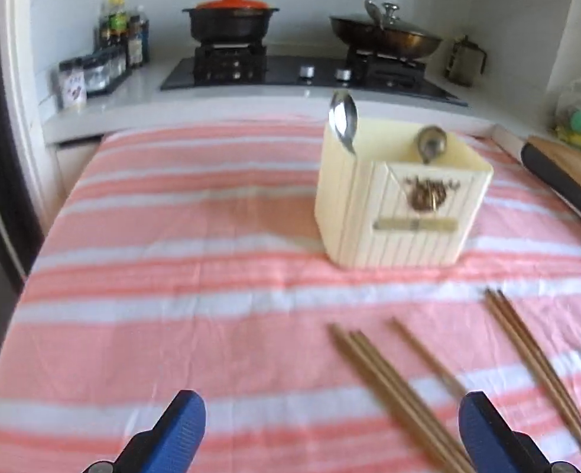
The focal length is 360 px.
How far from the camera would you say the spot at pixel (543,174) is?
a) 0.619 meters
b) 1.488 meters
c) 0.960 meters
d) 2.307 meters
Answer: a
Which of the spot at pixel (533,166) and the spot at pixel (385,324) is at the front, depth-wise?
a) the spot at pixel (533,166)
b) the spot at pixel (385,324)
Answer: b
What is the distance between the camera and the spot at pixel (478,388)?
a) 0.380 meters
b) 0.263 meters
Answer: b
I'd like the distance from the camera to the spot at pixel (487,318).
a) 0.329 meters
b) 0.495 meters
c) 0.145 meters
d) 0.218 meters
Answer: a
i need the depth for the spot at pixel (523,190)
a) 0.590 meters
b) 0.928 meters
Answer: a
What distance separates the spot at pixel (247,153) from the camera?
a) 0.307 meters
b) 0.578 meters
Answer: b
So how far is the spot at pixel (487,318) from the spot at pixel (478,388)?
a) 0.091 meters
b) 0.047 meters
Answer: a
